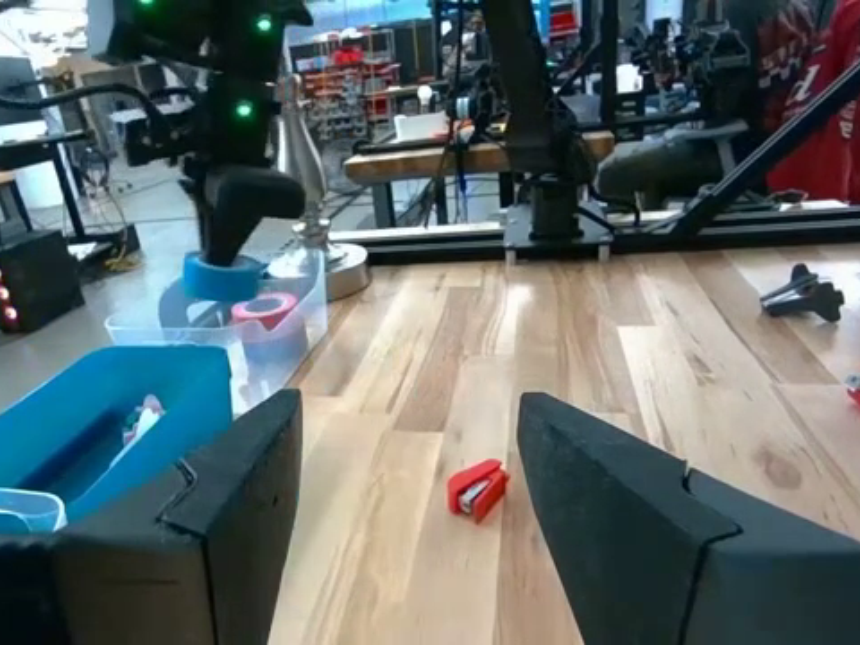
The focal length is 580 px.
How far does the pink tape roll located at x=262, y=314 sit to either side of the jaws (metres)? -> My estimate is 0.103 metres to the left.
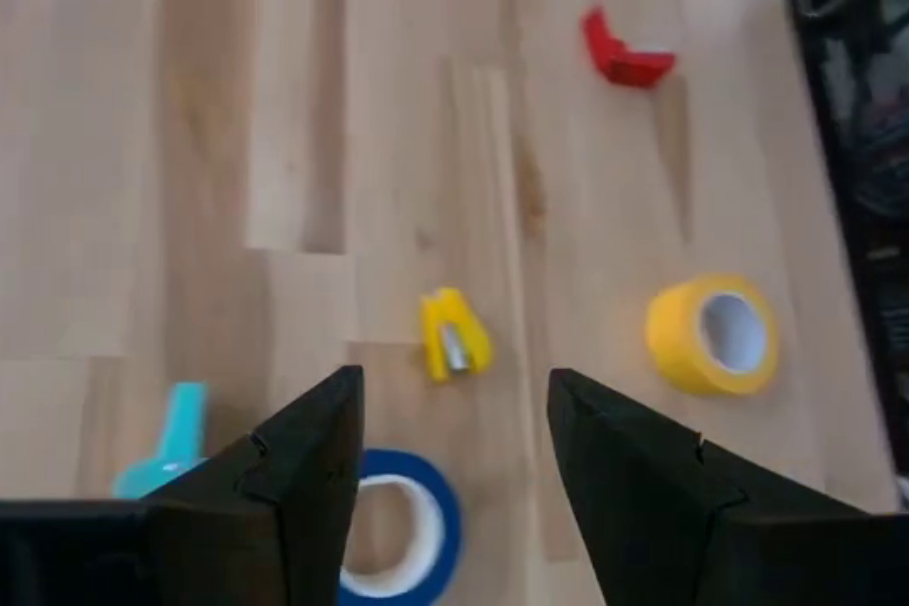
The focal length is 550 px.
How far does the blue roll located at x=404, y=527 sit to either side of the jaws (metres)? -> My estimate is 0.013 metres to the left.
